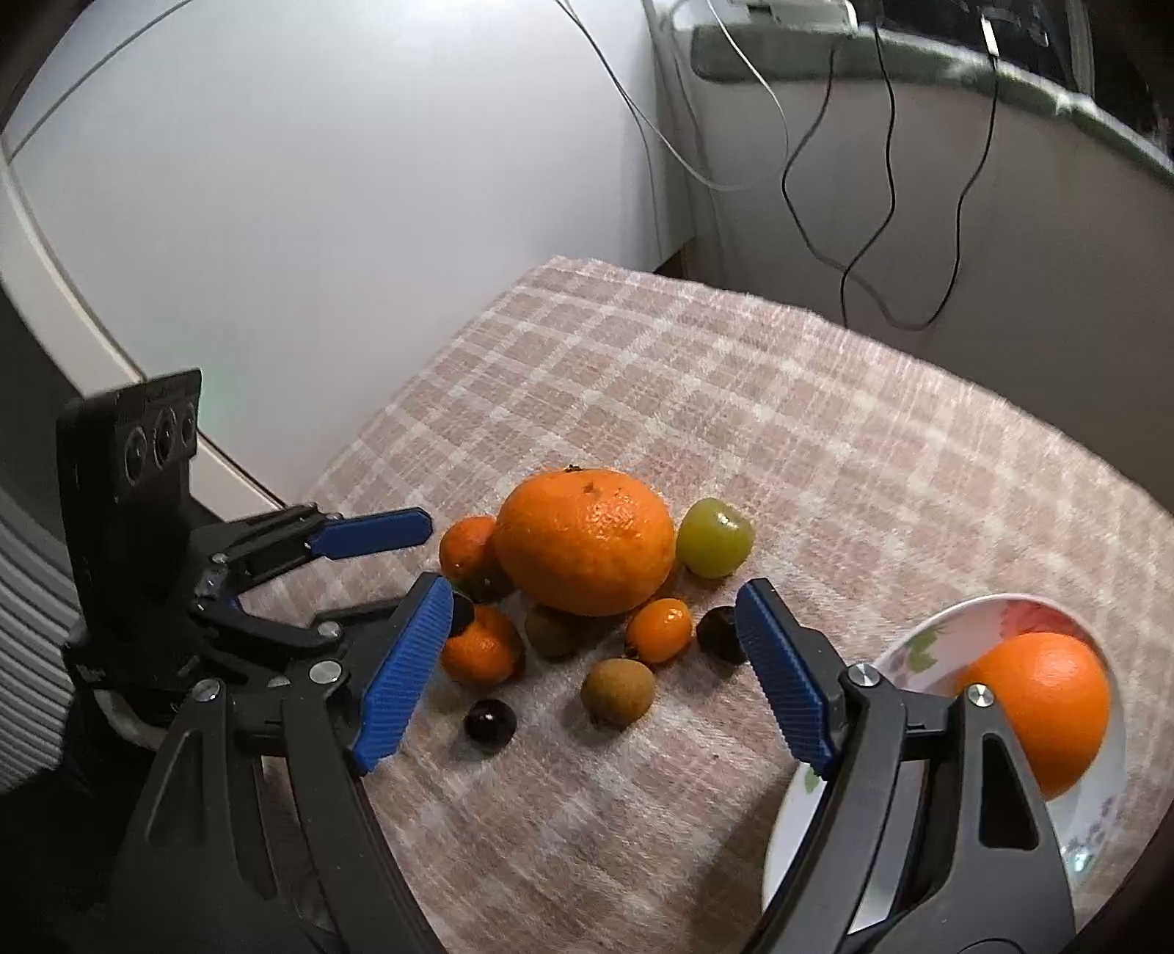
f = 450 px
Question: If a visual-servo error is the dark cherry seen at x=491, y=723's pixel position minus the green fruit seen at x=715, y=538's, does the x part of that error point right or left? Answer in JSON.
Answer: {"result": "left"}

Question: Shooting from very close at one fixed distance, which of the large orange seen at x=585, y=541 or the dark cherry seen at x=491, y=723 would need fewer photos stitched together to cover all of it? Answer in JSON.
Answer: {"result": "the dark cherry"}

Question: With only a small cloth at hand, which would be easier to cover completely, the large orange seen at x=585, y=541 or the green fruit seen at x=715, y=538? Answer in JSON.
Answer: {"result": "the green fruit"}

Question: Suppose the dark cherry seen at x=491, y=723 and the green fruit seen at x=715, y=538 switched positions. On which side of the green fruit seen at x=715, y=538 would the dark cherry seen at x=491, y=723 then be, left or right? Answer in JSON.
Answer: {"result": "right"}

